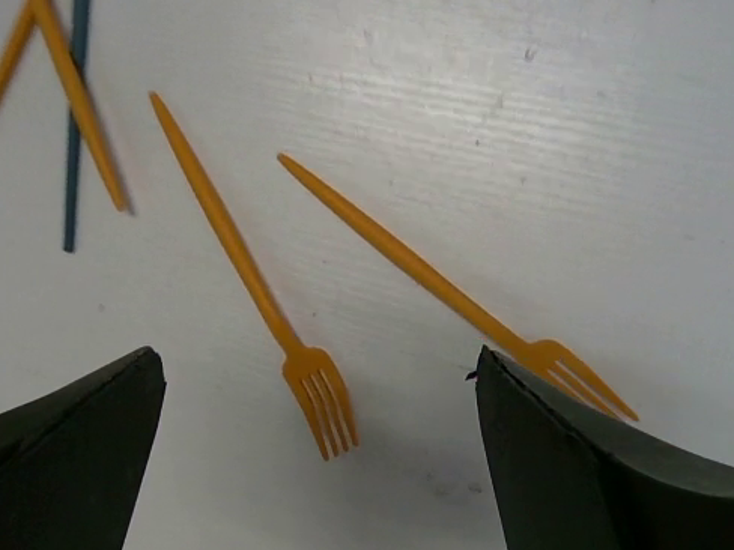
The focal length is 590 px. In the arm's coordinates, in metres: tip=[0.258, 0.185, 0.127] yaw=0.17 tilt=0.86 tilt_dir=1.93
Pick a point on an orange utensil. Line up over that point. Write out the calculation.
Orange utensil: pixel (545, 356)
Going straight down, the gripper lands at: (383, 324)
Gap right in the image ≈ 0.067 m
Gap up in the image ≈ -0.012 m
Image right, in the arm's axes = (cos(yaw), sin(yaw)) = (cos(0.17), sin(0.17)) = (0.986, 0.169)
Image up, in the arm's axes = (-sin(yaw), cos(yaw)) = (-0.169, 0.986)
Move = gap right · image right + gap up · image up = 0.067 · (0.986, 0.169) + (-0.012) · (-0.169, 0.986) = (0.068, -0.001) m
Goal = tip + move = (0.258, 0.185) + (0.068, -0.001) = (0.326, 0.184) m
Distance to move = √(0.068² + (-0.001)²) = 0.068 m
Lined up before the move (within 0.02 m)? 0.068 ≥ 0.02, so no
